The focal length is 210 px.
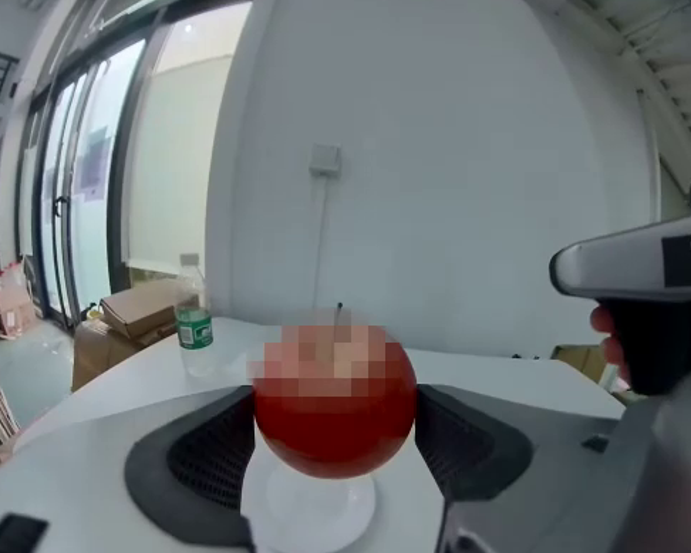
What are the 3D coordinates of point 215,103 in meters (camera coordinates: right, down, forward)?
(-0.647, -0.895, 0.814)

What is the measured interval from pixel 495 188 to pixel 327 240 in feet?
1.857

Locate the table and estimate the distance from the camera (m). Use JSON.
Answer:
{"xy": [486, 374], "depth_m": 0.465}

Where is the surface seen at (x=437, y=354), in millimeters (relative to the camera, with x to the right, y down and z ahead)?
(254, 214, 549)

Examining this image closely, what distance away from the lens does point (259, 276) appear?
2.121 ft

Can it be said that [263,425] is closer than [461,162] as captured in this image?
Yes

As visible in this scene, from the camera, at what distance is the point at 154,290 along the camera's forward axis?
1.791ft

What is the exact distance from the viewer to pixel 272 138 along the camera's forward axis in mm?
570

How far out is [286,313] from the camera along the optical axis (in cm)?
66.8

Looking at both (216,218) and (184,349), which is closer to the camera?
(184,349)

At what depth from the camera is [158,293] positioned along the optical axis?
1.767ft

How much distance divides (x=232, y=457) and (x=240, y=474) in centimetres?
1.3

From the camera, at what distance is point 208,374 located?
1.143ft

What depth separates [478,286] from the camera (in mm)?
638

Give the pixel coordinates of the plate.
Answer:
(312, 518)

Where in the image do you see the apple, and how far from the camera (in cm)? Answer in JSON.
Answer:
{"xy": [336, 411], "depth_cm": 6.1}

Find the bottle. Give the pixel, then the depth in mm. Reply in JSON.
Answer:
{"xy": [192, 320], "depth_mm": 310}

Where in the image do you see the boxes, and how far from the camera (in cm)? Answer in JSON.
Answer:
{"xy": [141, 309], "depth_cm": 44.0}

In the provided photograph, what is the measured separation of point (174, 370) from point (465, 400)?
1.606 feet

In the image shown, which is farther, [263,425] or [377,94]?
[377,94]

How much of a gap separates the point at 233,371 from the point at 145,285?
55.9 cm

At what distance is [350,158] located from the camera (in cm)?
58.7
